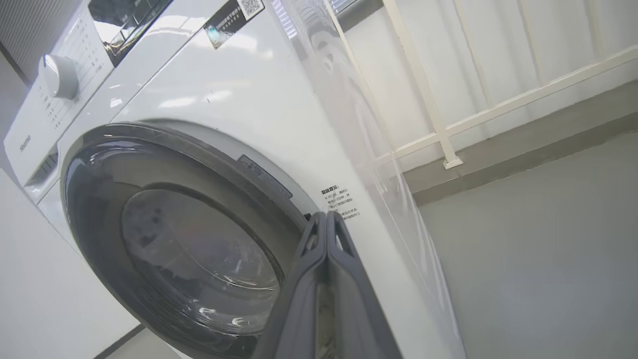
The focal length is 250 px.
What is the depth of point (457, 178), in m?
0.934
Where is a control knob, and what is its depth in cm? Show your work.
Position in the image: (57, 76)
Opposite edges: (59, 55), (62, 97)
Apparent size = √((62 - 59)² + (97 - 55)²) = 42 px
Real size ≈ 4.9 cm
Depth = focal length · real size / apparent size = 250 · 4.9 / 42 = 29.2 cm
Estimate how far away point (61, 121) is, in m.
0.311
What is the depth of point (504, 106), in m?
0.877
